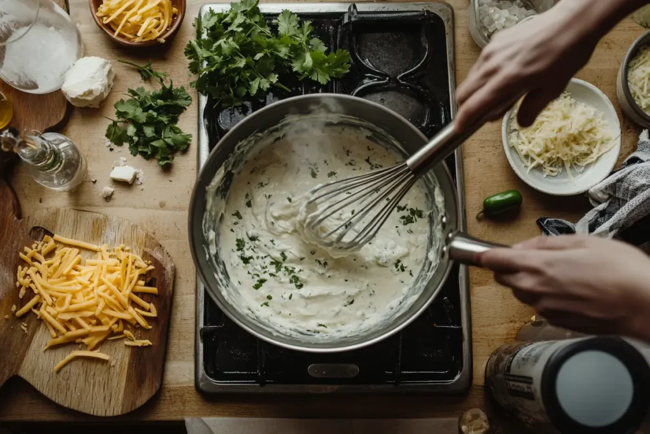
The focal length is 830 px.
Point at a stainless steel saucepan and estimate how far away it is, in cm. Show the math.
Position in the image: (384, 128)
Edges: (192, 200), (493, 244)
Apparent size = √((493 - 192)² + (244 - 200)²) = 304 px
Physical size ≈ 29.5 cm
Depth = focal length · physical size / apparent size = 830 · 29.5 / 304 = 80.5 cm
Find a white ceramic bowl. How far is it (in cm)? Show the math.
Position in the image: (590, 170)
Edges: (532, 186), (613, 105)
Apparent size = √((613 - 532)² + (186 - 105)²) = 115 px
Physical size ≈ 12.2 cm
Depth = focal length · physical size / apparent size = 830 · 12.2 / 115 = 88.1 cm
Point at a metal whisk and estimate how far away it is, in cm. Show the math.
Position in the image: (372, 195)
Edges: (310, 237), (487, 117)
Apparent size = √((487 - 310)² + (237 - 117)²) = 214 px
Physical size ≈ 21.5 cm
Depth = focal length · physical size / apparent size = 830 · 21.5 / 214 = 83.4 cm
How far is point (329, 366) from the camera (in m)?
0.860
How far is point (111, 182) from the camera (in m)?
0.914
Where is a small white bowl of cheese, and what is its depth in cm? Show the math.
Position in the image: (560, 142)
Edges: (514, 169), (616, 112)
Apparent size = √((616 - 514)² + (169 - 112)²) = 117 px
Physical size ≈ 12.5 cm
Depth = focal length · physical size / apparent size = 830 · 12.5 / 117 = 88.7 cm
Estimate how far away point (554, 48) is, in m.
0.672
